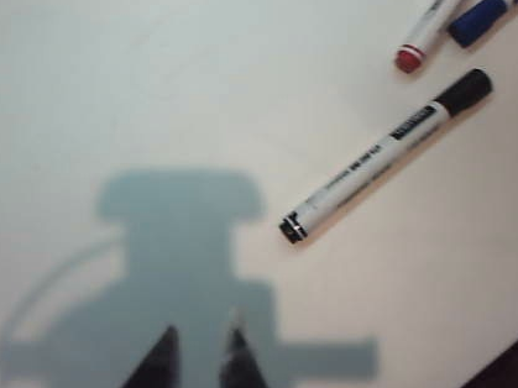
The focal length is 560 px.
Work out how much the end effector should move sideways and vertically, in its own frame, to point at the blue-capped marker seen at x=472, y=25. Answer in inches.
5.1 right, 1.1 down

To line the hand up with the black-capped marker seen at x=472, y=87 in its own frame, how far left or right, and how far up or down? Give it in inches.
5.0 right, 2.2 down

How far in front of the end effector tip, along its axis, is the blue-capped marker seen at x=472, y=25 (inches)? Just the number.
9.7

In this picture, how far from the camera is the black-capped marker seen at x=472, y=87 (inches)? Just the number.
12.4

